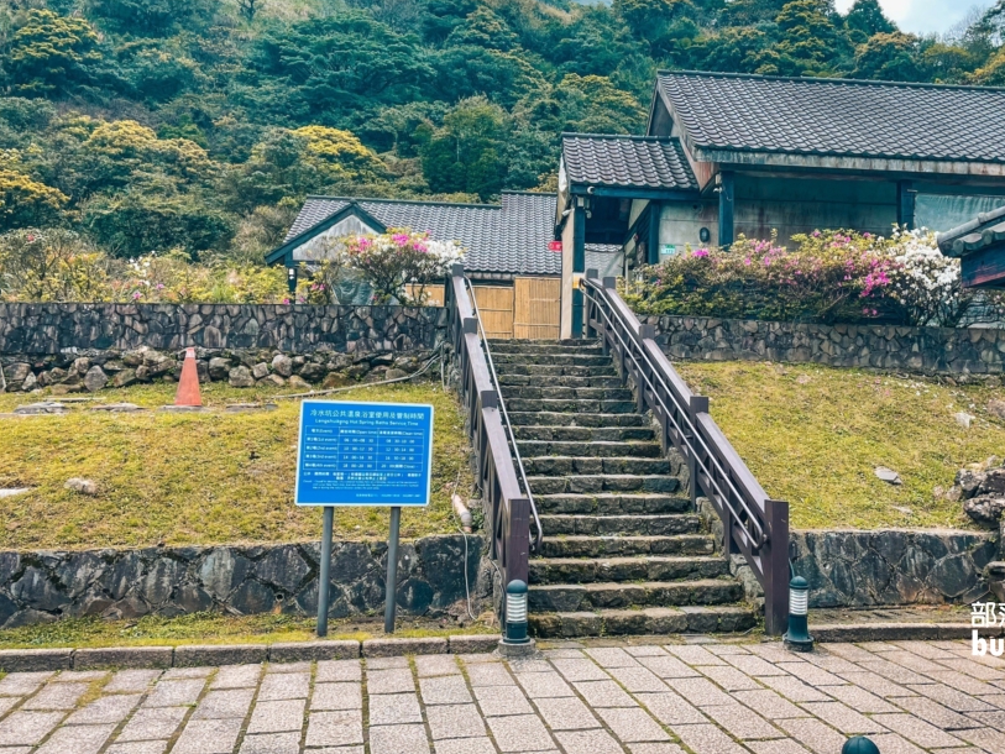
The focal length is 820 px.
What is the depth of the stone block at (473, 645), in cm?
625.0
